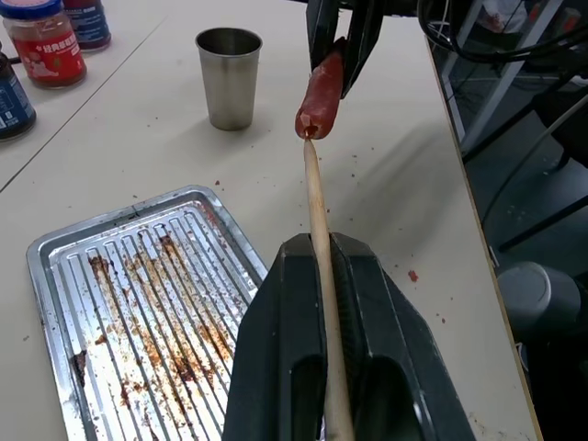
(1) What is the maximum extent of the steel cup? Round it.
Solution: Approximately 10 cm
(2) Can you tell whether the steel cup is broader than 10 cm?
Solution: No
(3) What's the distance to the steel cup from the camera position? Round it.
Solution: Approximately 33 cm
